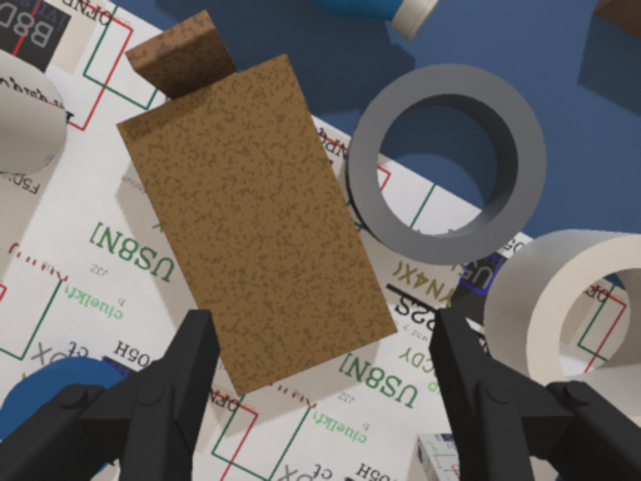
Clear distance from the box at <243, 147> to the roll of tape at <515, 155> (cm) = 0.5
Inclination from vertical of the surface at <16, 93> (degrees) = 0
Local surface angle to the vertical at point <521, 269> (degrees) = 0
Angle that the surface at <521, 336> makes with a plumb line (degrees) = 2
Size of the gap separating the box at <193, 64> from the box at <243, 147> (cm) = 0.9
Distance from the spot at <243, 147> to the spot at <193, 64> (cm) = 4.6
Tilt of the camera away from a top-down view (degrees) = 5
